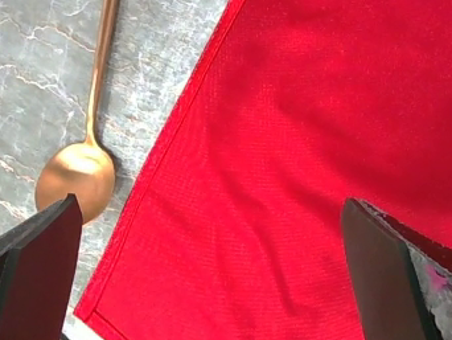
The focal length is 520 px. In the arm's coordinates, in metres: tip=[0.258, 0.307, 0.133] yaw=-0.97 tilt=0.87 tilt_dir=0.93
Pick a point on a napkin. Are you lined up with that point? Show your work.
Napkin: at (431, 19)
Going straight down, the gripper lands at: (297, 167)
Error right in the image ≈ 0.061 m
Error up in the image ≈ 0.068 m
Image right, in the arm's axes = (cos(yaw), sin(yaw)) = (cos(-0.97), sin(-0.97)) = (0.565, -0.825)
Image up, in the arm's axes = (-sin(yaw), cos(yaw)) = (0.825, 0.565)
Move = error right * image right + error up * image up = 0.061 * (0.565, -0.825) + 0.068 * (0.825, 0.565) = (0.091, -0.012) m
Goal = tip + move = (0.258, 0.307) + (0.091, -0.012) = (0.349, 0.295) m
Distance to move = sqrt(0.091^2 + (-0.012)^2) = 0.092 m
Lined up (within 0.02 m)? 0.092 >= 0.02, so no
